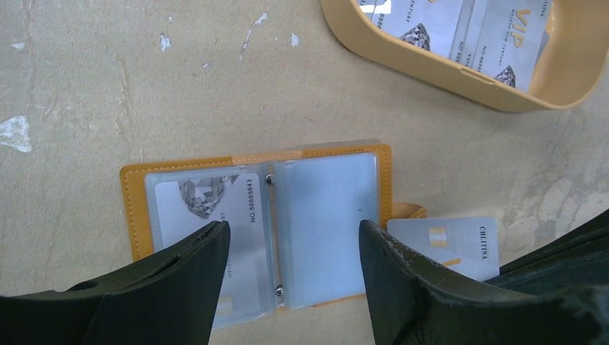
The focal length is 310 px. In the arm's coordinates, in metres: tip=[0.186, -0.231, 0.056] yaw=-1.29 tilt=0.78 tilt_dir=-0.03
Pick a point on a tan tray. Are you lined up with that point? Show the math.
Tan tray: at (572, 64)
Going straight down, the gripper lands at: (278, 213)
Offset right in the image ≈ 0.205 m
Offset up in the image ≈ 0.096 m
Image right, in the arm's axes = (cos(yaw), sin(yaw)) = (cos(-1.29), sin(-1.29)) = (0.277, -0.961)
Image up, in the arm's axes = (-sin(yaw), cos(yaw)) = (0.961, 0.277)
Move = offset right * image right + offset up * image up = 0.205 * (0.277, -0.961) + 0.096 * (0.961, 0.277) = (0.149, -0.170) m
Goal = tip + move = (0.186, -0.231) + (0.149, -0.170) = (0.335, -0.401) m
Length of the move = sqrt(0.149^2 + (-0.170)^2) = 0.226 m
Lined up (within 0.02 m)? 0.226 >= 0.02, so no
